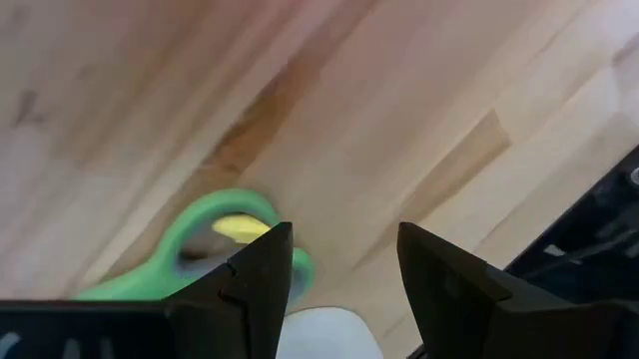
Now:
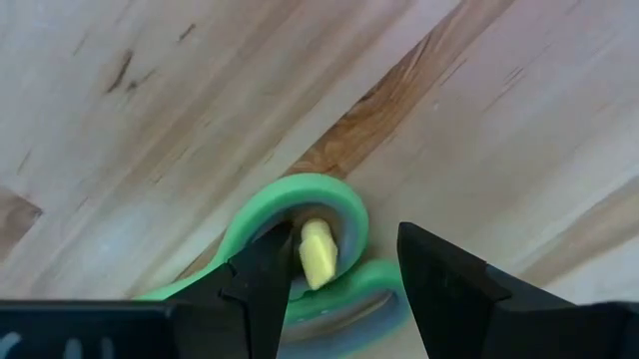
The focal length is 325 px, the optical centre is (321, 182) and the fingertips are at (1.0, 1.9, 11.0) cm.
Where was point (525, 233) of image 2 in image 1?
[387, 197]
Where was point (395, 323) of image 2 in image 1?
[300, 293]
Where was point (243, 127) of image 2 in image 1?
[148, 143]
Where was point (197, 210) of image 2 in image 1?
[118, 215]
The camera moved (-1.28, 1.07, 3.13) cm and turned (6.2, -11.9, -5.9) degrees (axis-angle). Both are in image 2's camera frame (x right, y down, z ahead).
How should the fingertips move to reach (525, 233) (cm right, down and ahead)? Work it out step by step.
Same point in image 1: (387, 197)
Lens distortion: small
Without the rotation = (387, 197) rotated by (-6.2, 11.9, 5.9) degrees = (459, 246)
Shift in x = 459 - 525 = -66 px
Pixels from centre = 459 - 321 = 138 px
Depth = (focal length × move right - pixels from centre × move ahead) / shift = (325 × (-1.28) - 138 × 3.13) / (-66) = (-416 - 431.94) / (-66) = -847.94 / (-66) = 12.8 cm
Right of the camera = (x - centre x) × depth / focal length = (525 - 321) × 12.8 / 325 = 8.0 cm
Down from the camera = (y - centre y) × depth / focal length = (233 - 182) × 12.8 / 325 = 2.0 cm
Offset = (right, down, depth) - fingertips = (8.0, 2.0, 12.8) - (1.0, 1.9, 11.0) = (7.0, 0.1, 1.8) cm
Is that point where the fingertips would close? no
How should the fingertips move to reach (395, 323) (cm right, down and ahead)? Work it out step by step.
Same point in image 1: (300, 293)
Lens distortion: small
Without the rotation = (300, 293) rotated by (-6.2, 11.9, 5.9) degrees = (355, 335)
Shift in x = 355 - 395 = -40 px
Pixels from centre = 355 - 321 = 34 px
Depth = (focal length × move right - pixels from centre × move ahead) / shift = (325 × (-1.28) - 34 × 3.13) / (-40) = (-416 - 106.42) / (-40) = -522.42 / (-40) = 13.1 cm
Right of the camera = (x - centre x) × depth / focal length = (395 - 321) × 13.1 / 325 = 3.0 cm
Down from the camera = (y - centre y) × depth / focal length = (323 - 182) × 13.1 / 325 = 5.7 cm
Offset = (right, down, depth) - fingertips = (3.0, 5.7, 13.1) - (1.0, 1.9, 11.0) = (2.0, 3.8, 2.1) cm
Is that point where the fingertips would close? no
